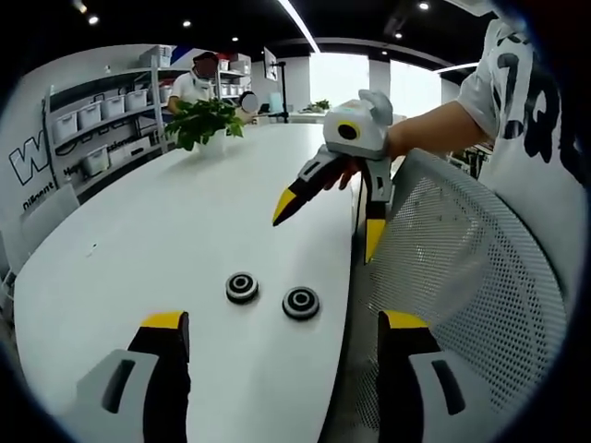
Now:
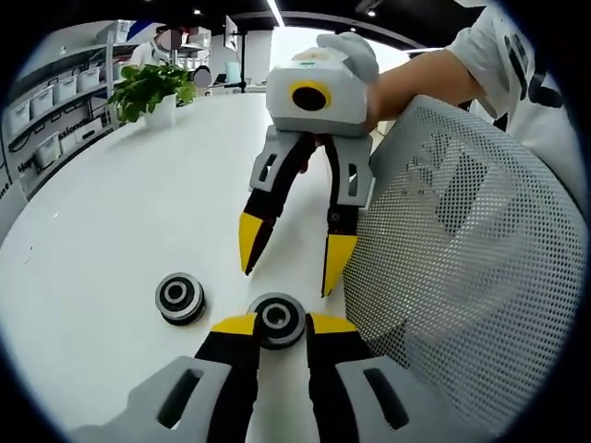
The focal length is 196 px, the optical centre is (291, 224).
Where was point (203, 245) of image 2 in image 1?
[258, 256]
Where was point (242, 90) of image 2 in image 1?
[285, 120]
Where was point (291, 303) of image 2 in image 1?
[310, 292]
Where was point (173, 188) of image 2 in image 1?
[233, 215]
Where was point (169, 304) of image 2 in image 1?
[235, 288]
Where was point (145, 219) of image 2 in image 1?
[213, 236]
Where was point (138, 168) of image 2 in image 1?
[200, 194]
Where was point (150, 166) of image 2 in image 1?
[212, 194]
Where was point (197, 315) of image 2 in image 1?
[252, 297]
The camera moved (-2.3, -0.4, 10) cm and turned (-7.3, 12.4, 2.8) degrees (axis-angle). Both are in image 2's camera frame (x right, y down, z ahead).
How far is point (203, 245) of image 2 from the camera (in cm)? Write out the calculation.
In image 1: (258, 256)
Lens distortion: too large to triangulate
Depth ≈ 19.0 cm
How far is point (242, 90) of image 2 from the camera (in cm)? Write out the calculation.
In image 1: (285, 120)
Lens distortion: too large to triangulate
Depth ≈ 162.7 cm
